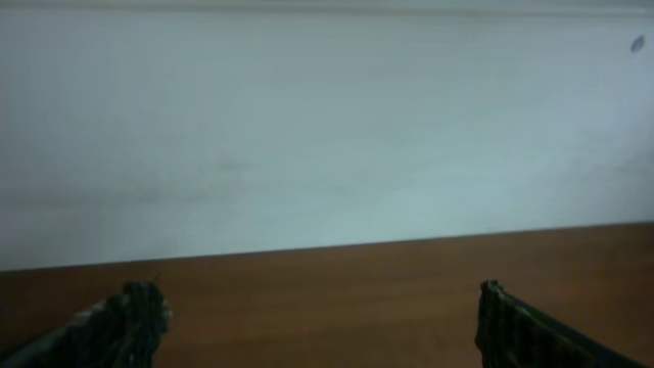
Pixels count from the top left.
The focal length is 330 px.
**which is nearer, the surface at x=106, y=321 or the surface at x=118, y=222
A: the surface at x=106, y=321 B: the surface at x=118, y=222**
A: the surface at x=106, y=321

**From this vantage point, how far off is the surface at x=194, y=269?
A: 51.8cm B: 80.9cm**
A: 51.8cm

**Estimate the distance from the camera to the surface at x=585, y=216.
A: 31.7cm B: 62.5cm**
B: 62.5cm

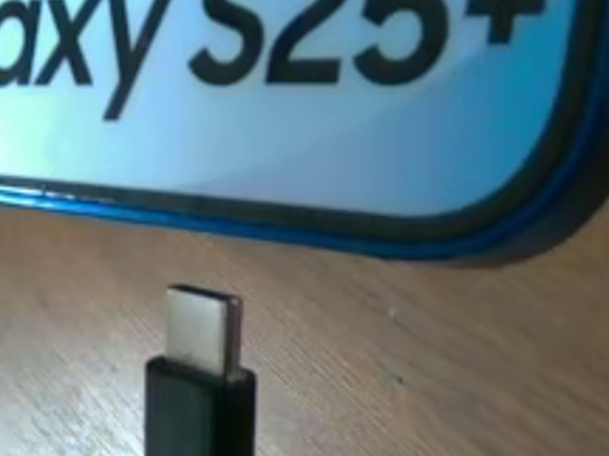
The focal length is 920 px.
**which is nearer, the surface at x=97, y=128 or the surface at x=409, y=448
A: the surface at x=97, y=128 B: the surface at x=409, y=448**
A: the surface at x=97, y=128

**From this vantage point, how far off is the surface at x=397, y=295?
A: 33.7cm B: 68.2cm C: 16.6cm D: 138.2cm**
A: 33.7cm

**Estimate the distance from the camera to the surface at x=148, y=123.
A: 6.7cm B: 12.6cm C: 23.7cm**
A: 6.7cm

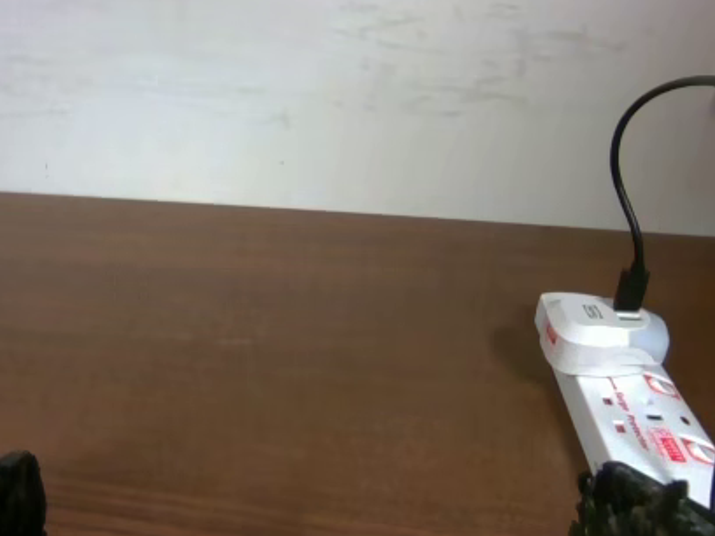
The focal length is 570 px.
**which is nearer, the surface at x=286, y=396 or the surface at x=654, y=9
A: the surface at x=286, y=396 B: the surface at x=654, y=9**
A: the surface at x=286, y=396

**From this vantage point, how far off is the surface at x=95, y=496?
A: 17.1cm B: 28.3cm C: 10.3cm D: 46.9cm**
B: 28.3cm

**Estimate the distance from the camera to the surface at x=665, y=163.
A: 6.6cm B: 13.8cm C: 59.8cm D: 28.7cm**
C: 59.8cm

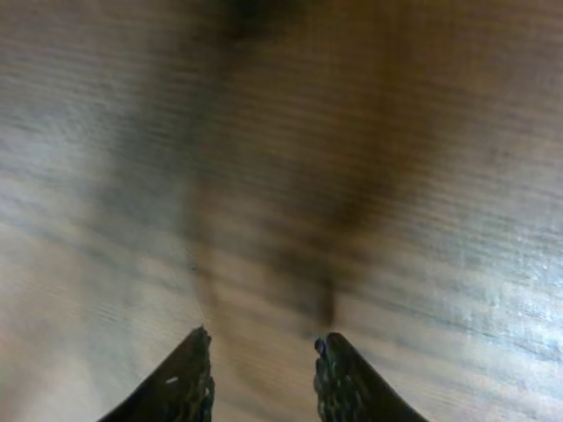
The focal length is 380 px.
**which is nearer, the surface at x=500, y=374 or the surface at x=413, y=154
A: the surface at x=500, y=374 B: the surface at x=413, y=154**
B: the surface at x=413, y=154

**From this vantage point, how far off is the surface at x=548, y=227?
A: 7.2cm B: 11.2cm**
A: 7.2cm

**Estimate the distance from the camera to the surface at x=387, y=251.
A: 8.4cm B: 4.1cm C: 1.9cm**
A: 8.4cm

